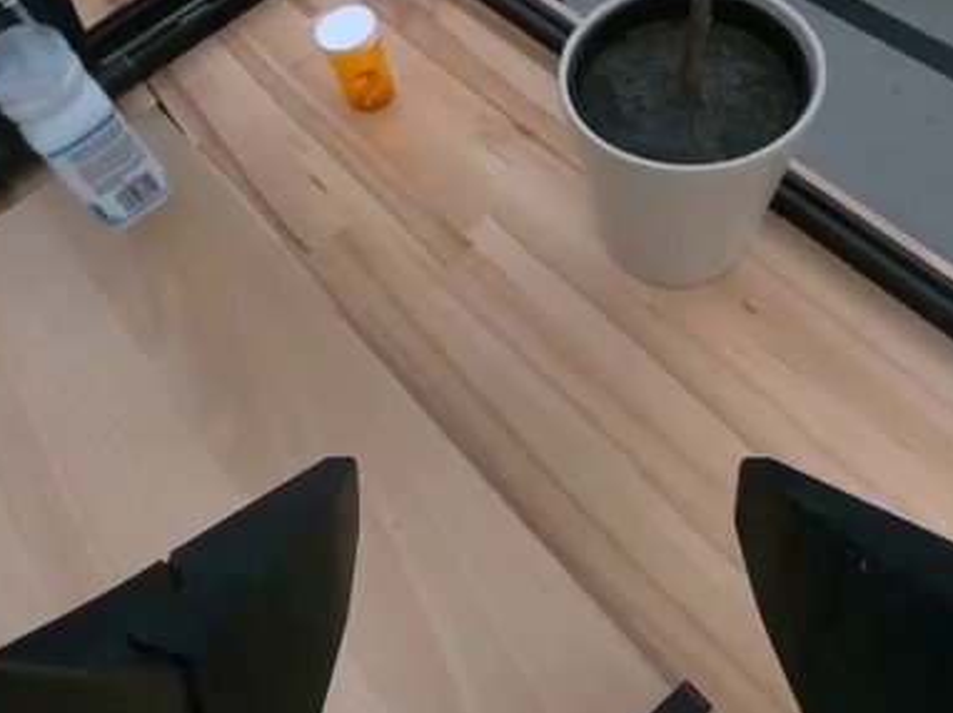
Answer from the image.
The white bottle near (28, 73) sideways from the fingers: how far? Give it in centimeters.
19.1 cm to the left
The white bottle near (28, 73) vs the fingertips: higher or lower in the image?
higher
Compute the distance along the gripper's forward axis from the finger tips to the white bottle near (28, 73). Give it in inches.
9.6 in
